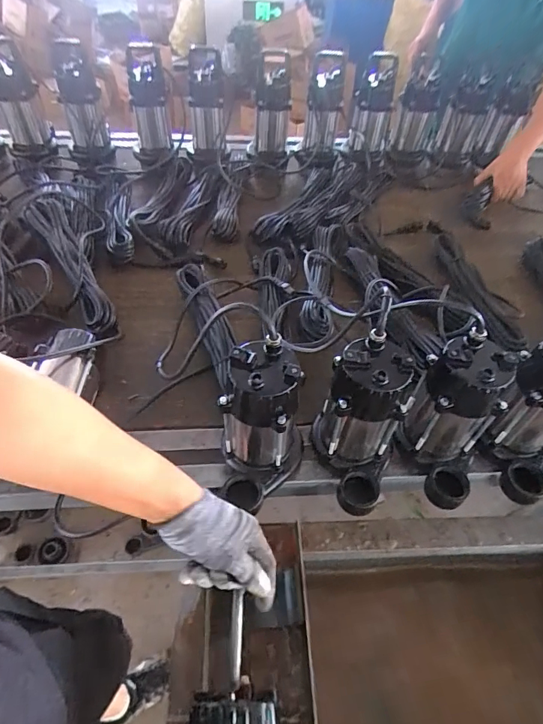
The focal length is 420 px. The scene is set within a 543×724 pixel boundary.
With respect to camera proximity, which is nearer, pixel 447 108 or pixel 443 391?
pixel 443 391

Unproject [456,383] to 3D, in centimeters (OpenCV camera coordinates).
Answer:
(23.0, 2.6, 51.6)

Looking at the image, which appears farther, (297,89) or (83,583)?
(297,89)

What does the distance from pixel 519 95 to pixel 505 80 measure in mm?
57

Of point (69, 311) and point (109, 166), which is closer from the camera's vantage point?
point (69, 311)

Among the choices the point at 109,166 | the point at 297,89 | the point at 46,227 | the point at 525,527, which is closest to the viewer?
the point at 525,527

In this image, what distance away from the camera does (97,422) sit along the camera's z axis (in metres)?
0.397

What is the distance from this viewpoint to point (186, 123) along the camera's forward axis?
1119mm

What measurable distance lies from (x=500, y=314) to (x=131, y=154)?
103.1 centimetres

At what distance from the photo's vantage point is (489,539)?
57.6 cm

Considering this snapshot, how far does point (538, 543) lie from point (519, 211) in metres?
0.873

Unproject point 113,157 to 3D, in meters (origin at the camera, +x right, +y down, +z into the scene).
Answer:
(-0.450, -0.582, 1.182)

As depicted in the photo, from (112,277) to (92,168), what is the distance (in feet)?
1.431

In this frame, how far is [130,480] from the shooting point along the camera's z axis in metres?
0.401

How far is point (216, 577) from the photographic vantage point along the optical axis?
436mm

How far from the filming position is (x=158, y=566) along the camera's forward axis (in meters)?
1.095

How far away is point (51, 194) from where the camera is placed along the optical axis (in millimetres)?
918

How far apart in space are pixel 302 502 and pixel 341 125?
926 mm

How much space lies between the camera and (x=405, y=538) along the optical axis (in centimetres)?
56.9

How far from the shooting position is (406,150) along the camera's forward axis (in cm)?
112.8

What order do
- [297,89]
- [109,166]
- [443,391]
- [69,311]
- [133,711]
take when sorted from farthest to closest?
[297,89] → [109,166] → [133,711] → [69,311] → [443,391]

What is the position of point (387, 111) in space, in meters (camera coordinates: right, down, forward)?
(0.287, -0.623, 1.033)

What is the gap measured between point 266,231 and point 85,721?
35.57 inches
